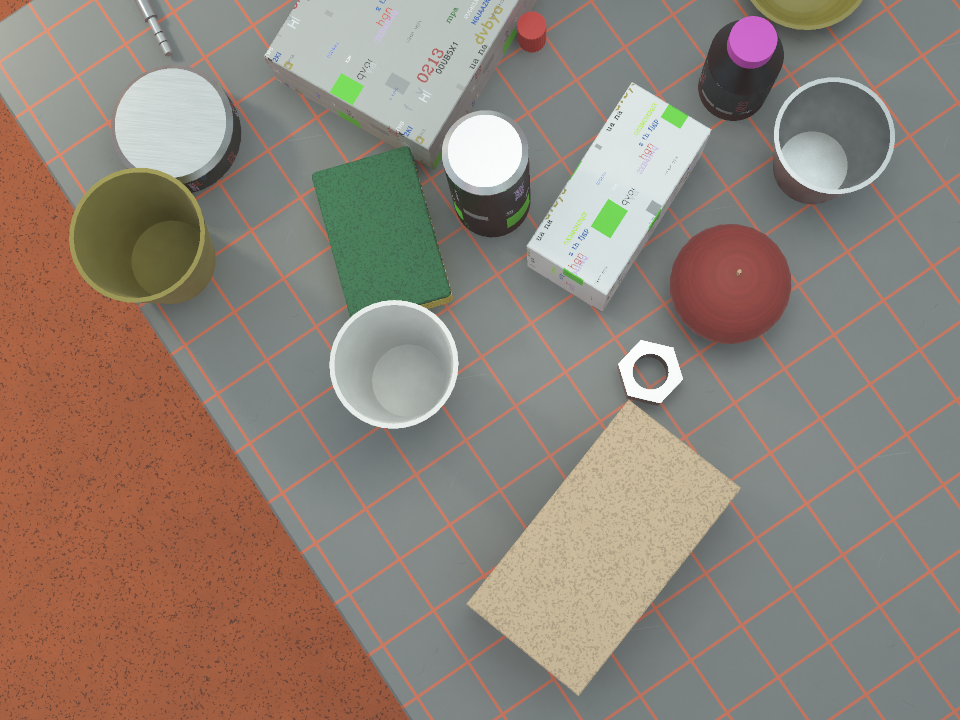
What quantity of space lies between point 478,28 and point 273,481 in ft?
1.104

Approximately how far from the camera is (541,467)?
3.226 ft

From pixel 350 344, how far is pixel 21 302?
2.786ft

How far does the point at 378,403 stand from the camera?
38.75 inches

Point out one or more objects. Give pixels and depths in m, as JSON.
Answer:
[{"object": "cap", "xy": [531, 32], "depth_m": 0.992}, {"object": "box", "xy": [603, 547], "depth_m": 0.890}]

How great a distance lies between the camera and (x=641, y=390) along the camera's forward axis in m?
0.966

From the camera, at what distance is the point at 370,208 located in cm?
97.9

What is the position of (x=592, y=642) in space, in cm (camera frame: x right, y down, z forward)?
(6.9, 17.3, 88.3)

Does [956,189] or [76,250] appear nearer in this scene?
[76,250]

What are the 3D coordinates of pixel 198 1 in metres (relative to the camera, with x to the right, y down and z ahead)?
(-0.201, -0.256, 1.033)

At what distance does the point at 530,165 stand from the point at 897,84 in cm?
26.1

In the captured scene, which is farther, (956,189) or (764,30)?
(956,189)

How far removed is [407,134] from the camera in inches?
37.73

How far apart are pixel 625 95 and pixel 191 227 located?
315 mm

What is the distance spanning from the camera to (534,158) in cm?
100.9

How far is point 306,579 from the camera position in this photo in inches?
62.74

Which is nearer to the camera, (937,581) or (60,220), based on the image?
(937,581)

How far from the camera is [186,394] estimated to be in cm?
162.4
